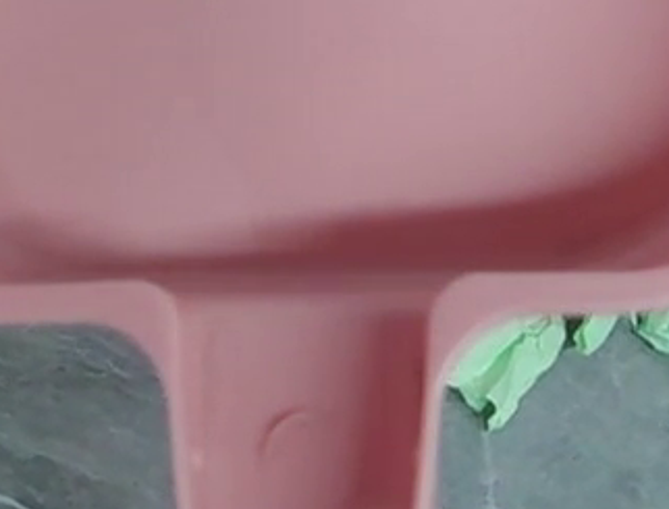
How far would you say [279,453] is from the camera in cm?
7.4

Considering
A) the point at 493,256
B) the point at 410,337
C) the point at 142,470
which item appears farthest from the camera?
the point at 142,470

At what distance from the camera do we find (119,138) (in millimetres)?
117

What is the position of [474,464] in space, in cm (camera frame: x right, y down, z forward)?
(5.5, 8.3, 33.6)

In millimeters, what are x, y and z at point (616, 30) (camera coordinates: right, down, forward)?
(39, -30, 114)

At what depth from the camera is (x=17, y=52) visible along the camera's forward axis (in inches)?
4.63

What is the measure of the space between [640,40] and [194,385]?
7.8 cm

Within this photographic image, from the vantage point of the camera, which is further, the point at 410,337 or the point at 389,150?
the point at 389,150

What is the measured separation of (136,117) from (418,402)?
0.063 m

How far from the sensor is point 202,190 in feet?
0.381

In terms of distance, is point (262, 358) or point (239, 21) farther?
point (239, 21)

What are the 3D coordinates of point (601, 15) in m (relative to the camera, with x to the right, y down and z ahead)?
(0.037, -0.032, 0.114)

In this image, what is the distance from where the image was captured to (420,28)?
11.5 cm

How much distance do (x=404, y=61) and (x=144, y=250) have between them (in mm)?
43

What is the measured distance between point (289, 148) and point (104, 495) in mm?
223

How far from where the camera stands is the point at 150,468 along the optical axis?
1.011 feet

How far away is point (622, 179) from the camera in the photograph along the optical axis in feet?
0.370

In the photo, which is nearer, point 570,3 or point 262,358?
point 262,358

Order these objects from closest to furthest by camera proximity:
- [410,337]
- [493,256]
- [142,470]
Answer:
[410,337] < [493,256] < [142,470]

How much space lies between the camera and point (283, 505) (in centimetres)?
7.5

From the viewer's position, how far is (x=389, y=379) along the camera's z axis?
7.4 cm

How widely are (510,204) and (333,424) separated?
1.99 inches
